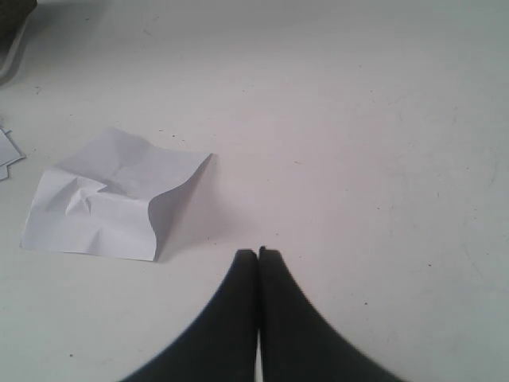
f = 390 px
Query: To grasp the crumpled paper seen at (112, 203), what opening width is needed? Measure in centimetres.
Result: Approximately 10.6 centimeters.
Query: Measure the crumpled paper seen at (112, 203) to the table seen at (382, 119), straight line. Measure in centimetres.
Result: 25.7 centimeters or so.
